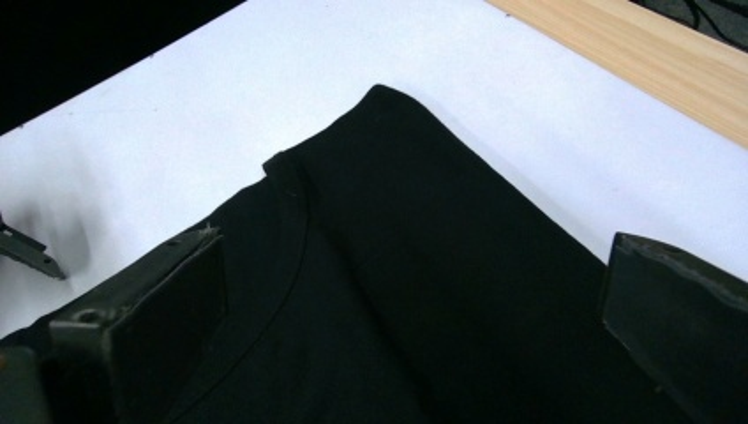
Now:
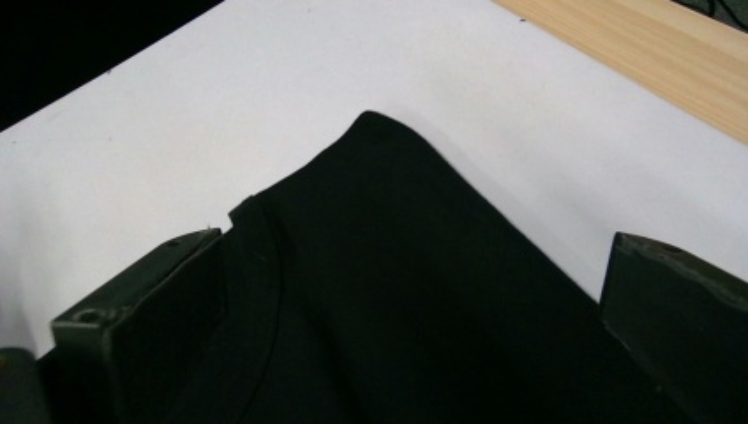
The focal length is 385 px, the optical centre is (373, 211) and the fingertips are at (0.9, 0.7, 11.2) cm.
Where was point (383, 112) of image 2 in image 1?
[391, 86]
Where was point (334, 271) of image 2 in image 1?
[351, 206]
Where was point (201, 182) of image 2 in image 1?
[237, 143]
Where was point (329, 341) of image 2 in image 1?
[347, 258]
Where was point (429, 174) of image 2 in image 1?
[429, 133]
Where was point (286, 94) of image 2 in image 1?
[307, 73]
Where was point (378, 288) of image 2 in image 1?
[387, 219]
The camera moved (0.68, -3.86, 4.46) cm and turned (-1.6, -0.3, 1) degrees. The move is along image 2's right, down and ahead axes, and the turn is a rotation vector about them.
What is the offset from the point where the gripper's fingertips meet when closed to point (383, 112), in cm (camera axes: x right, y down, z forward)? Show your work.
Match in image 1: (391, 86)
Lens distortion: small
With the camera's turn undone = (391, 86) rotated by (1.6, 0.3, -1) degrees = (391, 74)
Disparity in y = 74 - 112 = -38 px
Pixels from centre = 74 - 211 = -137 px
Depth = (focal length * move down - pixels from centre * move ahead) / disparity = (385 * (-3.86) - (-137) * 4.46) / (-38) = (-1486.1 - (-611.02)) / (-38) = -875.08 / (-38) = 23.0 cm
Right of the camera = (x - centre x) * depth / focal length = (383 - 373) * 23.0 / 385 = 0.6 cm
Down from the camera = (y - centre y) * depth / focal length = (112 - 211) * 23.0 / 385 = -5.9 cm
From the fingertips = (right, down, depth) - fingertips = (0.6, -5.9, 23.0) - (0.9, 0.7, 11.2) = (-0.3, -6.6, 11.8) cm
Between the fingers? no
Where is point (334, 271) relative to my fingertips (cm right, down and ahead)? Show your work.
Match in image 1: (351, 206)
Lens distortion: small
With the camera's turn undone = (351, 206) rotated by (1.6, 0.3, -1) degrees = (353, 196)
Disparity in y = 196 - 271 = -75 px
Pixels from centre = 196 - 211 = -15 px
Depth = (focal length * move down - pixels from centre * move ahead) / disparity = (385 * (-3.86) - (-15) * 4.46) / (-75) = (-1486.1 - (-66.9)) / (-75) = -1419.2 / (-75) = 18.9 cm
Right of the camera = (x - centre x) * depth / focal length = (334 - 373) * 18.9 / 385 = -1.9 cm
Down from the camera = (y - centre y) * depth / focal length = (271 - 211) * 18.9 / 385 = 2.9 cm
From the fingertips = (right, down, depth) - fingertips = (-1.9, 2.9, 18.9) - (0.9, 0.7, 11.2) = (-2.8, 2.2, 7.7) cm
Between the fingers? no
